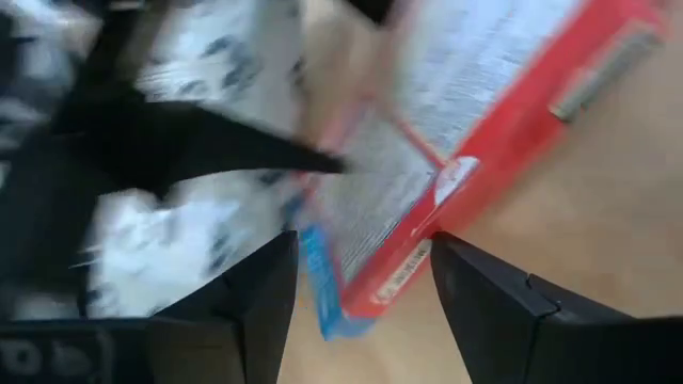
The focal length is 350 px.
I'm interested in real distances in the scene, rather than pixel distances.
Prompt: Distance, the point at column 641, row 175 to the point at column 431, row 53? Reply in plain English.
Response: About 3.0 inches, straight-line.

Prompt: From where the camera sits, does the point at column 431, row 53 lie nearer than the point at column 431, row 352? Return a boolean.
Response: True

Prompt: is the point at column 233, row 348 further away than 3 inches from cam
Return a boolean.
Response: False

Prompt: Tell me the distance from the viewpoint to the point at column 264, row 156. Reply in plain English.
Response: Estimated at 4.8 inches.

Prompt: Could you work out the distance between the point at column 489, row 257 and the point at column 233, row 348? Reply in plain English.
Response: About 2.4 inches apart.

Prompt: Which would the camera see as farther away: the point at column 489, row 257 or the point at column 346, row 63? Reply in plain English.
Response: The point at column 346, row 63 is farther.

